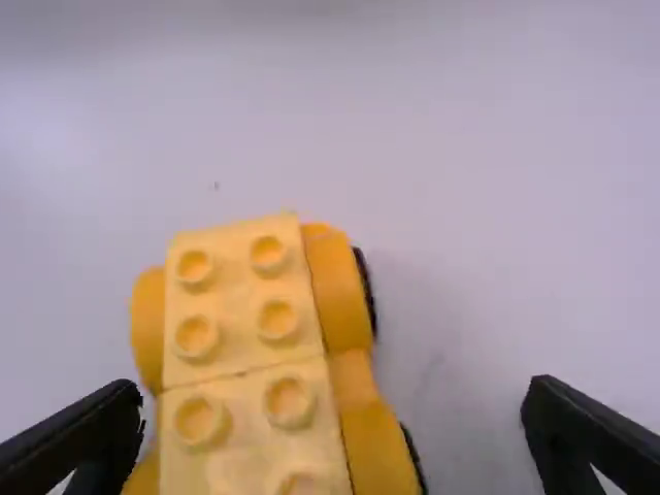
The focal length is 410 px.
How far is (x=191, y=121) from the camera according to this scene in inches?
7.29

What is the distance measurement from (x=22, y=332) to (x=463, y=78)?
0.20 metres

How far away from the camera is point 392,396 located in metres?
0.11

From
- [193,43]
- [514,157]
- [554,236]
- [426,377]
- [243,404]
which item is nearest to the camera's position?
[243,404]

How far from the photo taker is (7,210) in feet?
0.53

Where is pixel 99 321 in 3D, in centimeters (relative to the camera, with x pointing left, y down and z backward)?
(7.6, 2.2, -13.1)

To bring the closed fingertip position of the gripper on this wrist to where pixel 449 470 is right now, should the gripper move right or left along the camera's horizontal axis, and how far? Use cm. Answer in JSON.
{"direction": "right", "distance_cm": 2.9}

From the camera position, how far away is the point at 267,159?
0.17 m

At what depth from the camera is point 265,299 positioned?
8.4cm

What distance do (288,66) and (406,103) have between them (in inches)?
2.61

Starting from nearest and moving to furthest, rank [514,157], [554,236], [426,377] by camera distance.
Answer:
1. [426,377]
2. [554,236]
3. [514,157]

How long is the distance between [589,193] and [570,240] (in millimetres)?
24

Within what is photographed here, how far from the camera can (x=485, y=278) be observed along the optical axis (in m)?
0.13

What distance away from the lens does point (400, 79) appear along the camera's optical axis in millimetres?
190

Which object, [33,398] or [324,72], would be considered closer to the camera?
[33,398]

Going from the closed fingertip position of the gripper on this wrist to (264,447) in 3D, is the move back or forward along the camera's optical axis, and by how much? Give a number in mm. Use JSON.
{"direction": "back", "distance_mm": 26}

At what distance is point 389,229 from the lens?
0.468 feet

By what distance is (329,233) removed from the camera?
0.10 metres

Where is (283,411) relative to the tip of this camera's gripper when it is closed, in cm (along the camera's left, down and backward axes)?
(0.9, -0.6, 2.2)

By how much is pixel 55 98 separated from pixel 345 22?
158 mm

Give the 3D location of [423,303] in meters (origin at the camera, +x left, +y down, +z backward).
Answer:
(-0.029, 0.016, -0.126)

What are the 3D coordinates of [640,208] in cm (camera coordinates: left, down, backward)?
(-10.8, -1.5, -13.9)

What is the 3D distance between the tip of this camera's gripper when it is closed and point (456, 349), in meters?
0.04

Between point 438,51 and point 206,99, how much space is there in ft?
0.38

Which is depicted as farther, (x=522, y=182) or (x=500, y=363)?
(x=522, y=182)

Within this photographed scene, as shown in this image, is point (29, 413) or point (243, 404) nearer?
point (243, 404)
